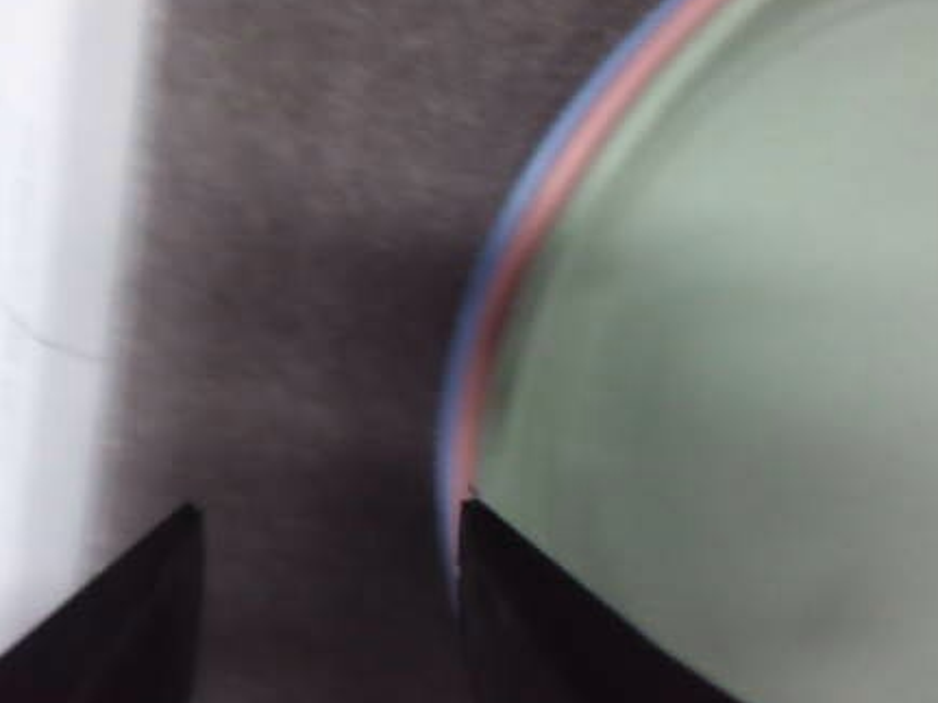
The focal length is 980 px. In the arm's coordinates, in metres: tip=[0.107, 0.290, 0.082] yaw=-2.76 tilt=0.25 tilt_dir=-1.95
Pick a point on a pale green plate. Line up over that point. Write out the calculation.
Pale green plate: at (749, 408)
Where the gripper would land: (274, 394)
Offset right in the image ≈ 0.090 m
Offset up in the image ≈ -0.003 m
Image right, in the arm's axes = (cos(yaw), sin(yaw)) = (cos(-2.76), sin(-2.76)) = (-0.928, -0.372)
Image up, in the arm's axes = (-sin(yaw), cos(yaw)) = (0.372, -0.928)
Move = offset right × image right + offset up × image up = 0.090 × (-0.928, -0.372) + (-0.003) × (0.372, -0.928) = (-0.085, -0.031) m
Target = tip + move = (0.107, 0.290) + (-0.085, -0.031) = (0.022, 0.259) m
Distance to move = √((-0.085)² + (-0.031)²) = 0.090 m
Already lined up (within 0.02 m)? 0.090 ≥ 0.02, so no
